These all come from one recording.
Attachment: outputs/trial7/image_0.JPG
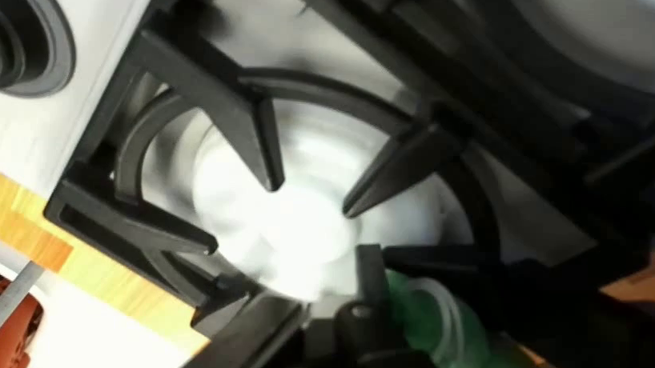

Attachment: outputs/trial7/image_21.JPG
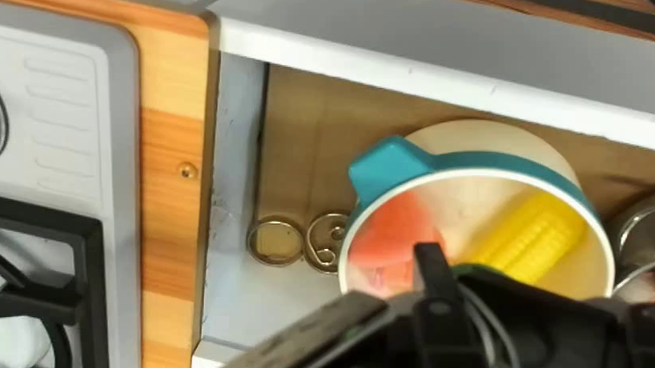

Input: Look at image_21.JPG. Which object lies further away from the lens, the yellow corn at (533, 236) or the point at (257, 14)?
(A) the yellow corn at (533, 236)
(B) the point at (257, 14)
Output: A
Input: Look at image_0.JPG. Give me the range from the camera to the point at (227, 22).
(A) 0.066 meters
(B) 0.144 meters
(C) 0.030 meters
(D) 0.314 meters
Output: B
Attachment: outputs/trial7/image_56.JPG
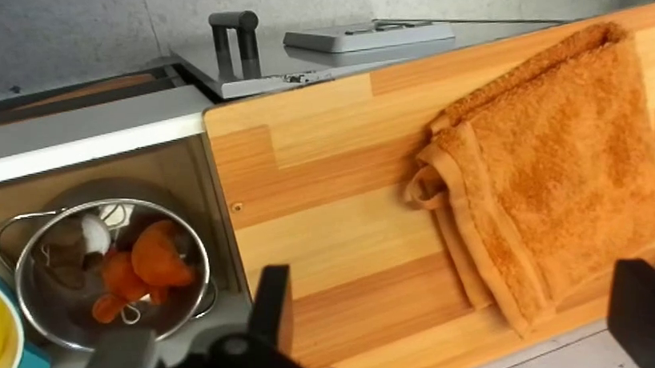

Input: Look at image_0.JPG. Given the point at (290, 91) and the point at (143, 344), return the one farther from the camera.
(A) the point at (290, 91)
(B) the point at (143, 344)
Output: B
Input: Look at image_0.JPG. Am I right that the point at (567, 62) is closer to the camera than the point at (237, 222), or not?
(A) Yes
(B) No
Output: A
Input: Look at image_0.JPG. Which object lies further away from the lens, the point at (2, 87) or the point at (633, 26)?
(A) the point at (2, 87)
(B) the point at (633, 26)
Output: A
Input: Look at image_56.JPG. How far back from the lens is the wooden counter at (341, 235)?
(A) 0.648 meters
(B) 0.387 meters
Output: B
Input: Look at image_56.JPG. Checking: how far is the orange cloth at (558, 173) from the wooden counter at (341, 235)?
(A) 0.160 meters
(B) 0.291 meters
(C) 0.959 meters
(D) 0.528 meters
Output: A
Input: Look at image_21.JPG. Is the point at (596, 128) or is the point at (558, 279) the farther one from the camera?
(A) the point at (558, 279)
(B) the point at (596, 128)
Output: A
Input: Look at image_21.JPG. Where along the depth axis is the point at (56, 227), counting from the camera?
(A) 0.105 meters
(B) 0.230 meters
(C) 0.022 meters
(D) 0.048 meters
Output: B
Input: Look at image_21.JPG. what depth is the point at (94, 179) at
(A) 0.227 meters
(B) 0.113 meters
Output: A
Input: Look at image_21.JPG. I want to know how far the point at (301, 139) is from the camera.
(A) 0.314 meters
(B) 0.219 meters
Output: A
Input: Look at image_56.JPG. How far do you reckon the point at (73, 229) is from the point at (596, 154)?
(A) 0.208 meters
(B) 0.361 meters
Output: B
